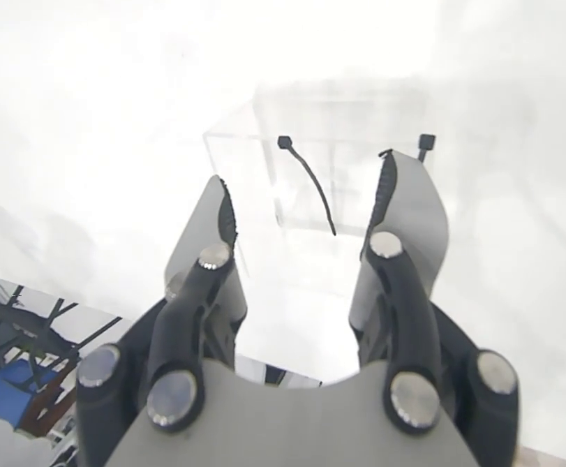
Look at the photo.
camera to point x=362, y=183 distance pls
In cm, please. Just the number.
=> 16.6
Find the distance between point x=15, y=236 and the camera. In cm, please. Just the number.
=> 40.4
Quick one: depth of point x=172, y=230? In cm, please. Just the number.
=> 26.6
